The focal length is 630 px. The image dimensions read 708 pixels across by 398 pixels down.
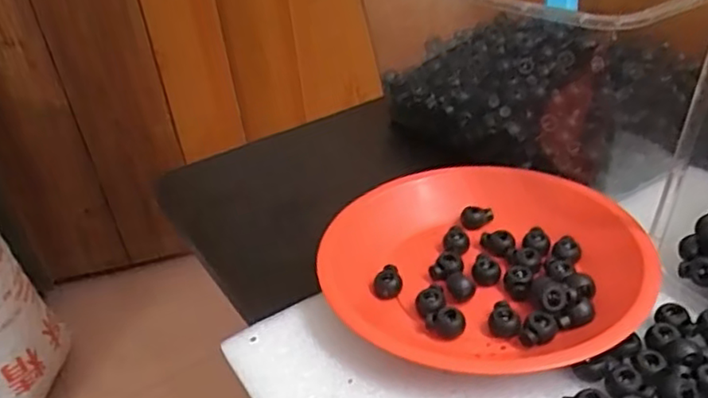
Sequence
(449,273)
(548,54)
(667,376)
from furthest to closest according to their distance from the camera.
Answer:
(548,54)
(449,273)
(667,376)

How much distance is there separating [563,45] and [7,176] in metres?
1.36

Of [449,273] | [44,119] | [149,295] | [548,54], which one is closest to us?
[449,273]

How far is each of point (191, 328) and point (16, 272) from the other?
1.411 ft

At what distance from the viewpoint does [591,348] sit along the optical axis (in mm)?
310

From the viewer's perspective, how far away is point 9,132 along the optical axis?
1.41 metres

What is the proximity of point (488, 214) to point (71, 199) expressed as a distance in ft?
4.42

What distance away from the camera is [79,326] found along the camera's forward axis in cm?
149.8

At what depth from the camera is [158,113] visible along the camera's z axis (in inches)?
55.89

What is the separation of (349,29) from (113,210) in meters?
0.77

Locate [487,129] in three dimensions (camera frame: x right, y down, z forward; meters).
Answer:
(0.106, -0.055, 0.502)

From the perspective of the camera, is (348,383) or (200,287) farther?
(200,287)

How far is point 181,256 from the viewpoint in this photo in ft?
5.37

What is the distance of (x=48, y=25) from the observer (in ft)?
4.11

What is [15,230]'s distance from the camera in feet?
5.06

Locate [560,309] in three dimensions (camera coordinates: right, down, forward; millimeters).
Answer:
(115, 62, 349)

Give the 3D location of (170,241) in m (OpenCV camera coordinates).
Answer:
(-0.475, 0.112, 1.630)

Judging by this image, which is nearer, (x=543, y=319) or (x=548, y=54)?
(x=543, y=319)

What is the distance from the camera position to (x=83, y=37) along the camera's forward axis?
1.27 metres

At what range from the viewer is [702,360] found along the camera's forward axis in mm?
314

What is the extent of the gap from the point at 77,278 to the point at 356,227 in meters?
1.40

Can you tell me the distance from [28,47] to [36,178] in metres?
0.37

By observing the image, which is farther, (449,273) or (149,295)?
(149,295)
